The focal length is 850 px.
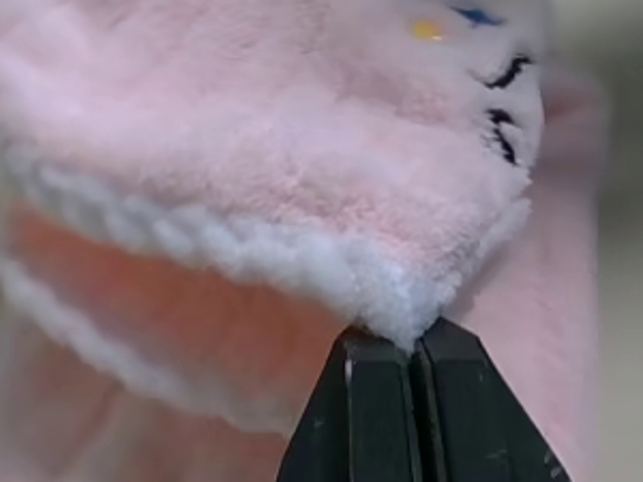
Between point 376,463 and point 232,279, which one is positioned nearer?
point 376,463

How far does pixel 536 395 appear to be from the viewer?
0.160 meters

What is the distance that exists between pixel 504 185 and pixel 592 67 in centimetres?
10.8

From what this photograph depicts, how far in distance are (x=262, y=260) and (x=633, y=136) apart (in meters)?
0.126

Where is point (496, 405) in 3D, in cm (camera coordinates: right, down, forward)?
(2.1, 2.0, 10.1)

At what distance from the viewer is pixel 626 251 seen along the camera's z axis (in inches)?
7.47

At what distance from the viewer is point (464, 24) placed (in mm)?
167

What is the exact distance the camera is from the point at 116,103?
0.511 feet

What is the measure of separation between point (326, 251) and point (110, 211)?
40mm

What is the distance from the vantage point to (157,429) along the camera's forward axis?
148 millimetres

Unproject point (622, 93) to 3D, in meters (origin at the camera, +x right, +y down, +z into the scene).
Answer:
(0.080, -0.039, 0.226)

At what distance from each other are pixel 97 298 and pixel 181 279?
16 millimetres

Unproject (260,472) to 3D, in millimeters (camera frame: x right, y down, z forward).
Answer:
(-10, 40, 143)

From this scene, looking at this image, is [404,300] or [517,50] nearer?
[404,300]

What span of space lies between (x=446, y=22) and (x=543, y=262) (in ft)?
0.176

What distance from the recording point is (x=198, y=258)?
136 millimetres

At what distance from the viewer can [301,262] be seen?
0.418ft

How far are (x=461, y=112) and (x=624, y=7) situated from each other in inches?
5.05

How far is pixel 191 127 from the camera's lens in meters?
0.148

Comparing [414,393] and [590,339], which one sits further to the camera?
[590,339]

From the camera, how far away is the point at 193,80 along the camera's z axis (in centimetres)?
15.8
